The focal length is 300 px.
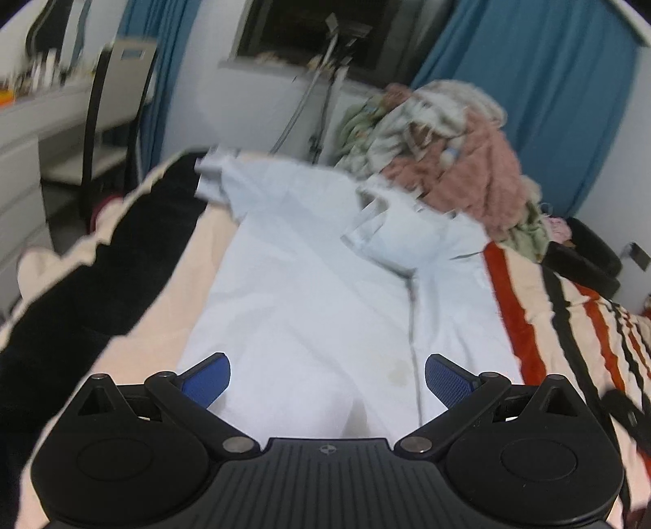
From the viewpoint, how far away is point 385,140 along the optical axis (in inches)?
44.19

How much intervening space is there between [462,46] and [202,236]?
1646 mm

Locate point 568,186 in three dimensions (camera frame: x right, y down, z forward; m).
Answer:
(1.631, -0.657, 1.508)

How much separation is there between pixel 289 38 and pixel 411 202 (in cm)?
143.7

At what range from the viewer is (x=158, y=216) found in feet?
1.033

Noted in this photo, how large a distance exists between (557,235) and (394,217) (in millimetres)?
1325

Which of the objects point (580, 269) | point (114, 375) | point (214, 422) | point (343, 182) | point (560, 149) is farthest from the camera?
point (560, 149)

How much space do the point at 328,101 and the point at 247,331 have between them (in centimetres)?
118.9

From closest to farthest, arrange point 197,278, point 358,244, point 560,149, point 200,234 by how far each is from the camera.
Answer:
point 197,278 → point 200,234 → point 358,244 → point 560,149

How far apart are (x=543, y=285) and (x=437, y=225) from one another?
0.312 m

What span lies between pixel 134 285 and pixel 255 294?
0.123m

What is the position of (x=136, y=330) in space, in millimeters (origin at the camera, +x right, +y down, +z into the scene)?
(-171, 42, 226)

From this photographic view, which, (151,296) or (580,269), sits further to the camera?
(580,269)

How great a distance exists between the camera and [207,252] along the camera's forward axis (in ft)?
1.068

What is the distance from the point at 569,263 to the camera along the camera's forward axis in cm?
105.9

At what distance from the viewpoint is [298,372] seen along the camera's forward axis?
0.249 metres

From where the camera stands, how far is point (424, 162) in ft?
3.637

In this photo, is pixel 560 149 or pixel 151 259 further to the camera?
pixel 560 149

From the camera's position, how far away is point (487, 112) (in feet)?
3.403

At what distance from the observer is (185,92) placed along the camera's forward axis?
133.8 centimetres

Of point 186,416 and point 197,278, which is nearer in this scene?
point 186,416

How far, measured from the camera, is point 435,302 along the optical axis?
39.2 centimetres

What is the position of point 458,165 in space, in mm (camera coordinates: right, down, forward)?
(485, -444, 1009)
